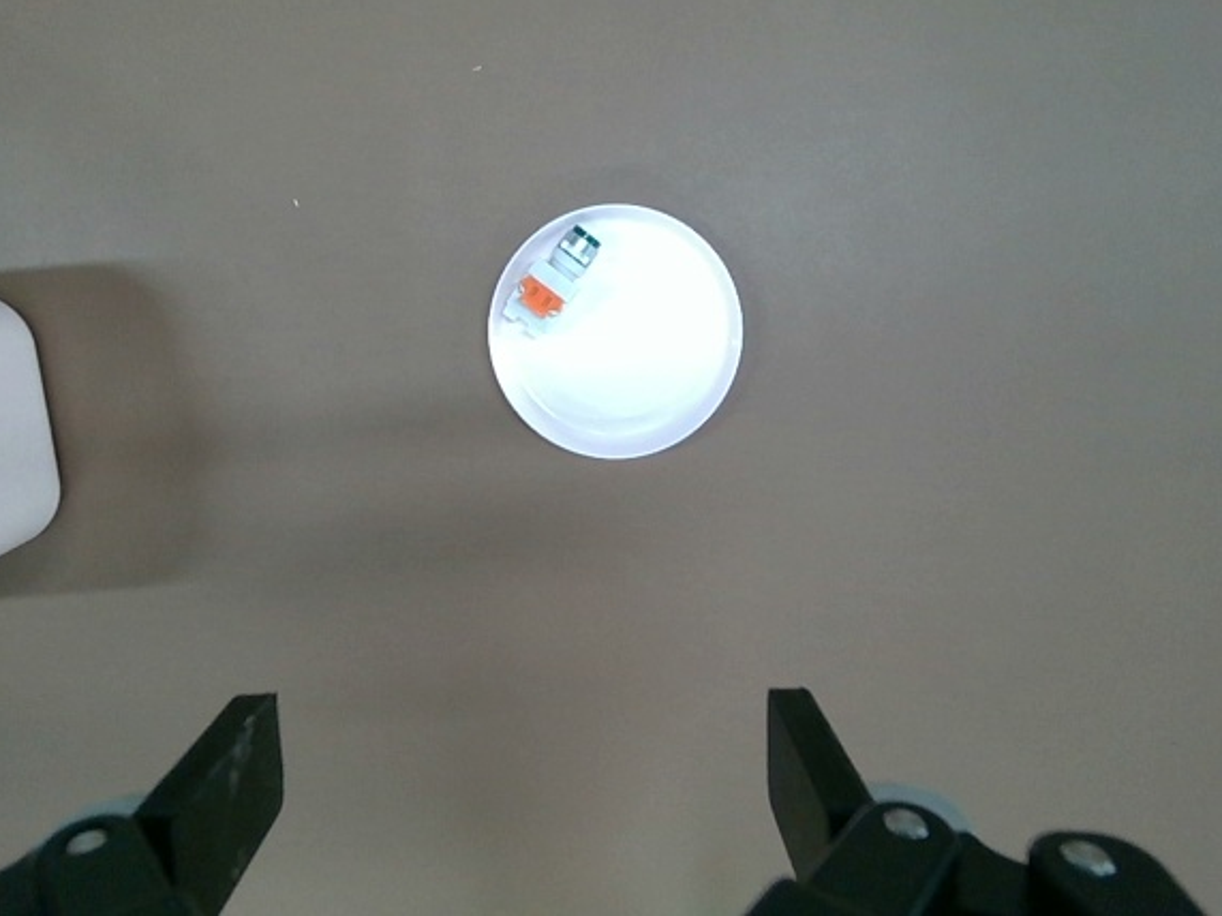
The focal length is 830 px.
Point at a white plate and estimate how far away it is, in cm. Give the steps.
Location: (628, 394)
Edge pixels: (615, 206), (615, 459)
Size in the image = 459 - 206 = 253 px
Physical size: about 18.5 cm
Distance from the camera = focal length * physical size / size in the image = 830 * 18.5 / 253 = 60.7 cm
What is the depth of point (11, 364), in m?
0.595
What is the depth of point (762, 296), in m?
0.610
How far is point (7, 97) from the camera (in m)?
0.618
